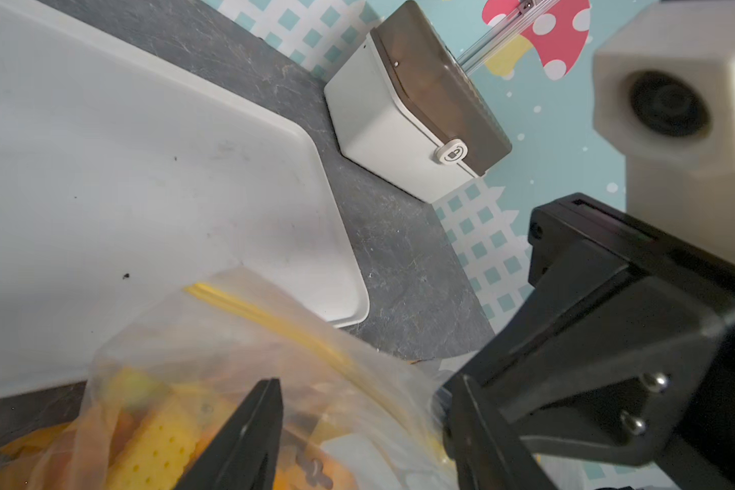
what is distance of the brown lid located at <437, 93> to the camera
50.9 cm.

